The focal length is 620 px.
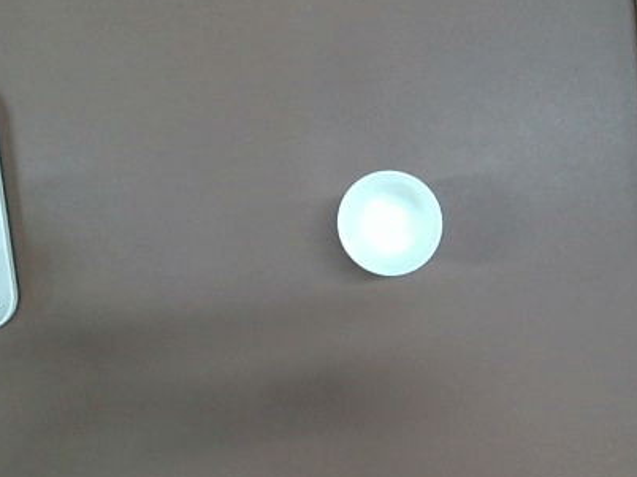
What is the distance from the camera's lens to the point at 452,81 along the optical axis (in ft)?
1.68

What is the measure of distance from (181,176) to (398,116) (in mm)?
196

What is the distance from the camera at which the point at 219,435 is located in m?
0.56

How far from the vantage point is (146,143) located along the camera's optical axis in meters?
0.56

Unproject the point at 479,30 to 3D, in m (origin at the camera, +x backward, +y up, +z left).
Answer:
(-0.505, 0.172, -0.133)

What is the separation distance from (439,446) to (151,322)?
0.918 feet

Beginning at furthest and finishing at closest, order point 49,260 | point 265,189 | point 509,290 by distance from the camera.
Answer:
point 49,260
point 265,189
point 509,290

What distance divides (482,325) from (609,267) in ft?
0.39

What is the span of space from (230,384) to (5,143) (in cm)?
29.2

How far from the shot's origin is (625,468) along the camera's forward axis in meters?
0.50

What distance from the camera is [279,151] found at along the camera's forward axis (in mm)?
539

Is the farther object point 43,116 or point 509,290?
point 43,116

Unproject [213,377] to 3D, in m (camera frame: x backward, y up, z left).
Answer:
(-0.559, -0.126, 0.094)

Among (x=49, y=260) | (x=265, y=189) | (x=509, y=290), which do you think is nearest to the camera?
(x=509, y=290)

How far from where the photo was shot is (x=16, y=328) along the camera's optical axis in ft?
1.93

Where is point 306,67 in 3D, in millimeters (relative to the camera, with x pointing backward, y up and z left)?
(-532, 144, 9)

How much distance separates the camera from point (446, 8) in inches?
20.04

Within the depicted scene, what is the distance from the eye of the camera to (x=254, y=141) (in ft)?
1.78

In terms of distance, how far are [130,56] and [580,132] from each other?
15.32 inches

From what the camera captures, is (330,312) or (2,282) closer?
(330,312)

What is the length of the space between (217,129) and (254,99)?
0.04 m

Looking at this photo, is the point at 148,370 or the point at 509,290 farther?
the point at 148,370

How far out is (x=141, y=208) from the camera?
0.56 m
